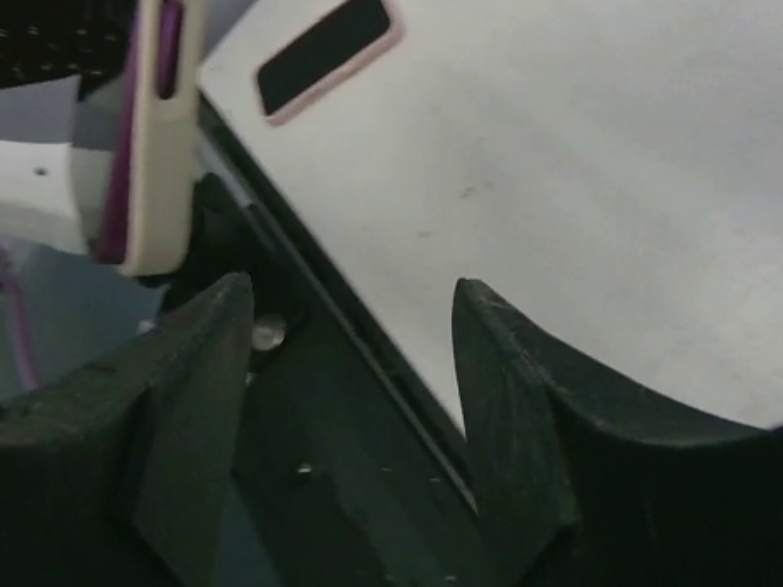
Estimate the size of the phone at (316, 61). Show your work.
Real span ≈ 14.6 cm
Opposite edges: (262, 101), (392, 6)
Apparent span = √((392 - 262)² + (101 - 6)²) = 161 px
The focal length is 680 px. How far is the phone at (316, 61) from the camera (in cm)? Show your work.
Distance = focal length × real span / apparent span = 680 × 14.6 / 161 = 61.7 cm
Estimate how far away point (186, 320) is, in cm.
11.2
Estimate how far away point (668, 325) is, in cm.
37.1
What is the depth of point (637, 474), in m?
0.051
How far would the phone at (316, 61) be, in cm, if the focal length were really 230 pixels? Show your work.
Distance = focal length × real span / apparent span = 230 × 14.6 / 161 = 20.9 cm
